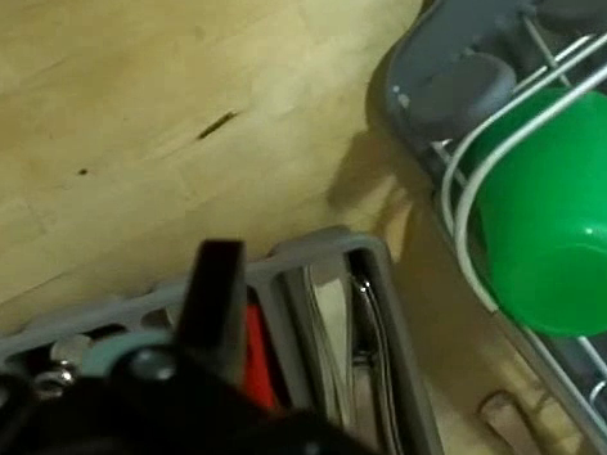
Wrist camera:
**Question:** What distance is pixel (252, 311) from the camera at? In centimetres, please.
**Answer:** About 44.6 cm

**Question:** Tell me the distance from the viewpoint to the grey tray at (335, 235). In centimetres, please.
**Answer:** About 45.0 cm

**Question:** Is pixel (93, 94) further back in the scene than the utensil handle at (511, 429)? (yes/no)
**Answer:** No

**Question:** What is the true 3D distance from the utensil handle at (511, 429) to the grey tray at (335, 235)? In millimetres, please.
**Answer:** About 162 mm

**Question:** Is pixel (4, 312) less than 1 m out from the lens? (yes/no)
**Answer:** Yes

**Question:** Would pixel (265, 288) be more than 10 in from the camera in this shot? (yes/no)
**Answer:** Yes

